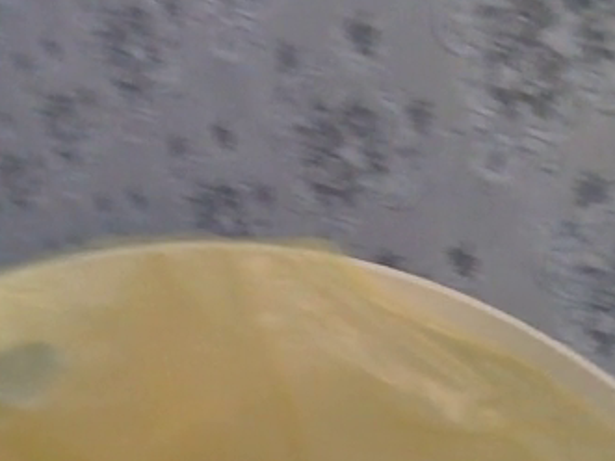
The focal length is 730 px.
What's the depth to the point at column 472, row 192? 25.5 cm from the camera.
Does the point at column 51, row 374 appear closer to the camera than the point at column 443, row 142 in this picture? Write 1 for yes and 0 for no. 1
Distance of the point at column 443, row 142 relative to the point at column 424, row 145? Just about 0.7 cm.
